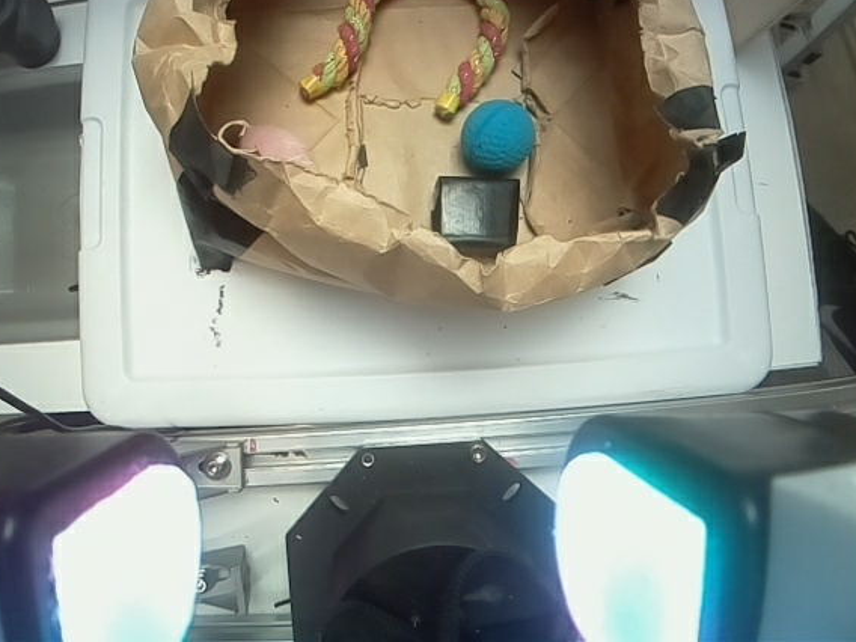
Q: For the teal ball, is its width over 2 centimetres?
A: Yes.
